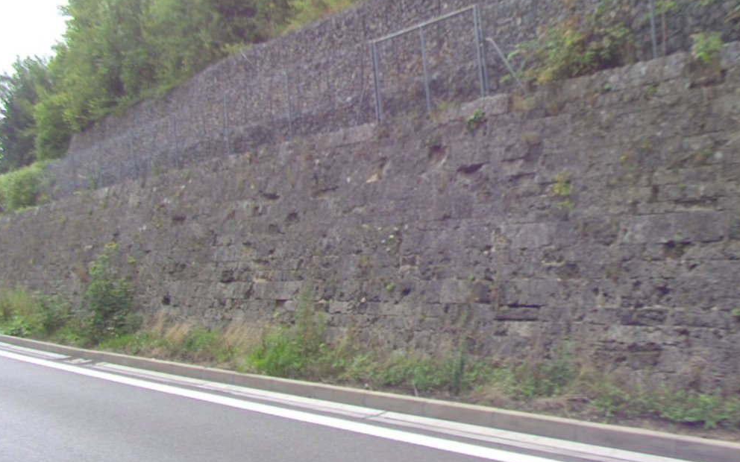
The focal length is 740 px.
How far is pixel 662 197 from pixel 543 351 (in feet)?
6.87

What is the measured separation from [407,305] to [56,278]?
14866 mm

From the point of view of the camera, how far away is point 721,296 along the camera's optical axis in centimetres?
674

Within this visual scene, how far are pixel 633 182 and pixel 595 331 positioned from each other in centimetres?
164

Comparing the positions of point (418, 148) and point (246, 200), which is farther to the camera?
point (246, 200)

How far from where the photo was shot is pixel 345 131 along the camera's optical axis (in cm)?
1253

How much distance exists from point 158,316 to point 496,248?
29.3 feet

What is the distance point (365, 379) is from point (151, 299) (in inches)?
317

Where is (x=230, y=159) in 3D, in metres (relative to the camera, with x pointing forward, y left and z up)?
(15.47, 2.73, 1.37)

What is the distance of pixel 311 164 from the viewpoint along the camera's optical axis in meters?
12.9

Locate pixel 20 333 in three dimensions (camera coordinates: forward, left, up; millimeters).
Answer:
(21044, 9100, -2670)

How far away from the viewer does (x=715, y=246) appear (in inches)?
273

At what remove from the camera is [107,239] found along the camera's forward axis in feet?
64.1

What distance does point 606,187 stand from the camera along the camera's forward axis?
8179mm

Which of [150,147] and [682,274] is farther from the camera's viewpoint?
[150,147]

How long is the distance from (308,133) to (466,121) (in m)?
4.99

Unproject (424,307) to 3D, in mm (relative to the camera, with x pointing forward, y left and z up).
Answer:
(9828, -738, -988)

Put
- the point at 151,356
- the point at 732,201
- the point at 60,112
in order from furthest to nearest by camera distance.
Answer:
the point at 60,112
the point at 151,356
the point at 732,201

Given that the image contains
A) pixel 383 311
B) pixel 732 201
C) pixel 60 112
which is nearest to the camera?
pixel 732 201

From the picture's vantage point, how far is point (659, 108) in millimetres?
7936

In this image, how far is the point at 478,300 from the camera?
30.0 feet

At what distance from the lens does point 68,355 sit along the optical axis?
16.4 m

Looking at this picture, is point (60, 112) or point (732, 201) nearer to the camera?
point (732, 201)
